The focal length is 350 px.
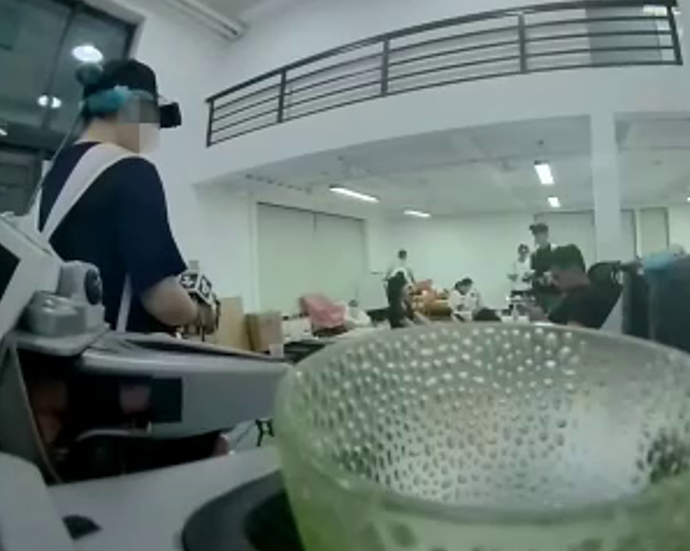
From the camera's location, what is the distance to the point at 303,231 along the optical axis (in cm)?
743.5

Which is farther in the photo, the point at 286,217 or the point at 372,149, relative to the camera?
the point at 286,217

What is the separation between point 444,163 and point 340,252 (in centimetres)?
416.6

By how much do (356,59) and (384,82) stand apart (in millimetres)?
567

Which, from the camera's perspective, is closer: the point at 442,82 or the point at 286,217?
the point at 442,82

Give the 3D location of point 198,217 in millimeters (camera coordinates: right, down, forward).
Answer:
(-2225, -840, 5625)

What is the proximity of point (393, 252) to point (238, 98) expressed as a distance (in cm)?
391.1

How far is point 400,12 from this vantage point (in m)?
3.583

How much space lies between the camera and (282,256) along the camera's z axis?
7070mm

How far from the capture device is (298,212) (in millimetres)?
7294

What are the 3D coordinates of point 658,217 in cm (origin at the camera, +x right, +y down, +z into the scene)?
(549.8, -112.4, 455.8)

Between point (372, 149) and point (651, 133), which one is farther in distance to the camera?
point (372, 149)

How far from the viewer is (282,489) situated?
3.57 inches

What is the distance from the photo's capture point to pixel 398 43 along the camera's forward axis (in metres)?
3.554

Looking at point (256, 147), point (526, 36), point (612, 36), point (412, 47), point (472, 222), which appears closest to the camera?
point (612, 36)

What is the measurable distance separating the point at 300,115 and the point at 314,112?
321 mm

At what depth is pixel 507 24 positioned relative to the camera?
9.256ft

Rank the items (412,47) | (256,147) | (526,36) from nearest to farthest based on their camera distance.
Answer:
(526,36), (412,47), (256,147)

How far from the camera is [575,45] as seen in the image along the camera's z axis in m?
2.437

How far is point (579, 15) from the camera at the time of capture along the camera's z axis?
7.818ft

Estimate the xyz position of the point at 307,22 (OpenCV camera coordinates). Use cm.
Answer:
(-75.2, -332.9, 442.8)

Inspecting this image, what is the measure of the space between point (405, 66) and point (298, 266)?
4644 millimetres

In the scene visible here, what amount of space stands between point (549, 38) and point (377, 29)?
202.6cm
